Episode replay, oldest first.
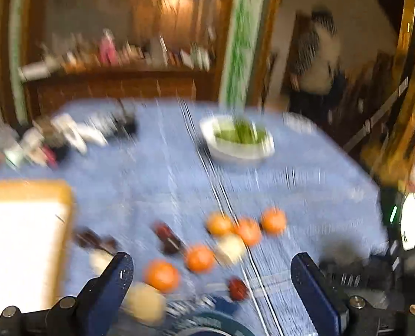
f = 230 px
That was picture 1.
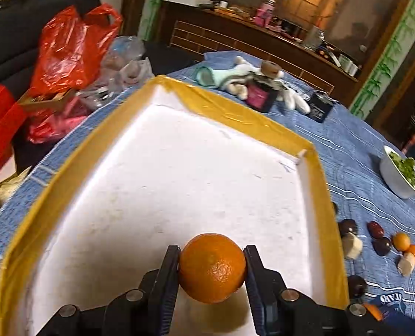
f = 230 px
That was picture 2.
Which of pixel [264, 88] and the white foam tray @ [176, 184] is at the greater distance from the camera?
Pixel [264, 88]
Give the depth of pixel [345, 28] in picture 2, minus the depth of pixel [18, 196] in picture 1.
70.3cm
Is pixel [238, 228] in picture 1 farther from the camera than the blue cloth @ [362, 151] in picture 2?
No
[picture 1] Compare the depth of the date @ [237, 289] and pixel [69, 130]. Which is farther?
Pixel [69, 130]
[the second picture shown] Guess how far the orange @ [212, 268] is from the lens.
Approx. 9.3cm
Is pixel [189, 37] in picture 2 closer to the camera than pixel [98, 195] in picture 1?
No
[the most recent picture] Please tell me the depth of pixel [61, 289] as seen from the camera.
Approx. 10.9cm
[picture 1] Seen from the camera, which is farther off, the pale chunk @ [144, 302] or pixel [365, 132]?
Pixel [365, 132]
